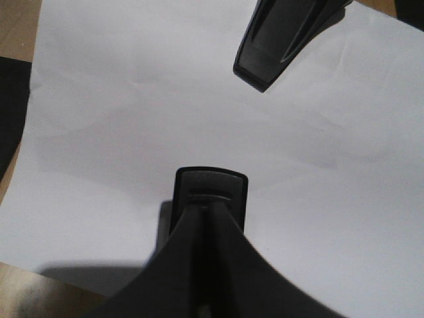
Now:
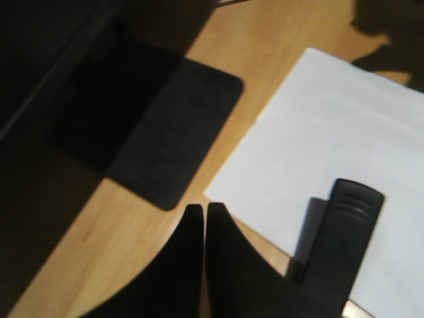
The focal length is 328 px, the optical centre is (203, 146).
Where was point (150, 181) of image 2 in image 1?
out of view
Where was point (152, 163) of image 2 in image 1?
out of view
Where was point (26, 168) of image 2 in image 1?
out of view
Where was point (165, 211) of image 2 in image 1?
out of view
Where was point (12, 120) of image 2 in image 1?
out of view
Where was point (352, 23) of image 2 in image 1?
out of view
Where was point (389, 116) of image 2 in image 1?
[238, 87]
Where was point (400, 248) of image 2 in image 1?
[282, 236]
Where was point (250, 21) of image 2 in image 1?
out of view
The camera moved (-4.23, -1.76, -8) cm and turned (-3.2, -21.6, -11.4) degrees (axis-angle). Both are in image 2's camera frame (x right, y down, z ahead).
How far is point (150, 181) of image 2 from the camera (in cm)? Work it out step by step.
In image 1: out of view, so can't triangulate
Estimated depth: about 33.3 cm
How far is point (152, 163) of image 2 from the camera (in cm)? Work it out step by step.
In image 1: out of view, so can't triangulate
Estimated depth: about 33.9 cm
